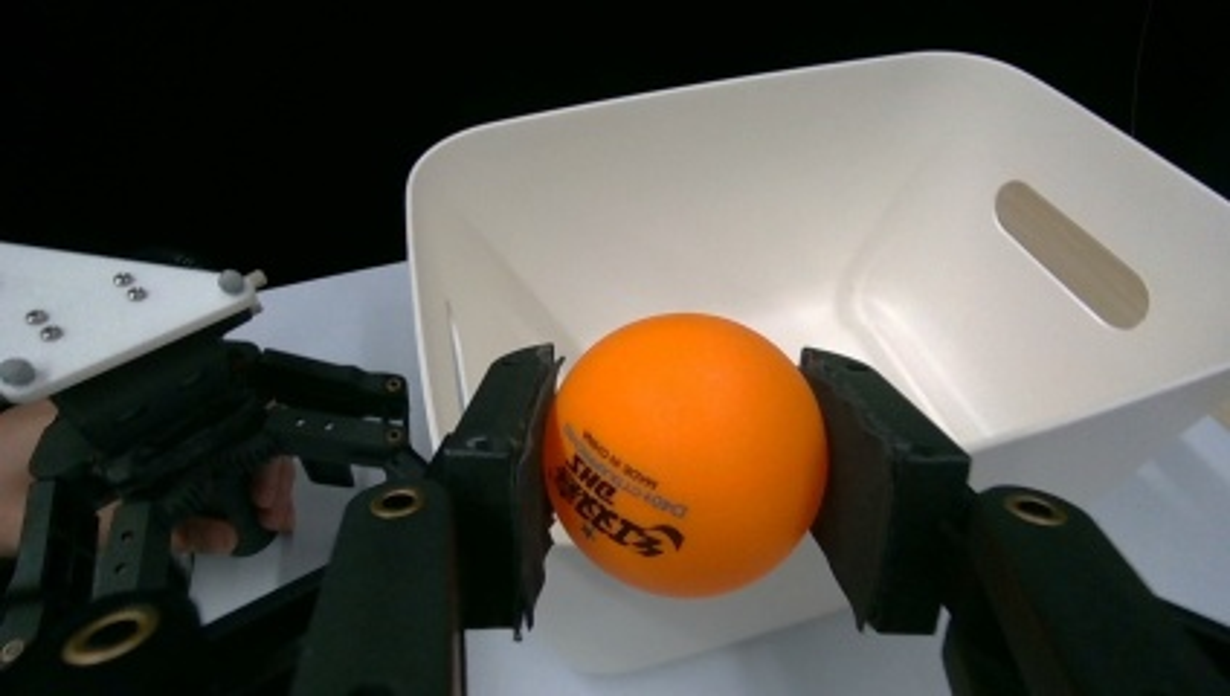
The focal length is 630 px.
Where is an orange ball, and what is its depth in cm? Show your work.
Pixel: (686, 442)
Edge pixels: (686, 314), (686, 595)
Size in the image = 595 - 314 = 281 px
Real size ~ 3.8 cm
Distance from the camera = focal length * real size / size in the image = 630 * 3.8 / 281 = 8.5 cm
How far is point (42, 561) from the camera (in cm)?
17.8
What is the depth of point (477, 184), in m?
0.260
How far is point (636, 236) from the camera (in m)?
0.310
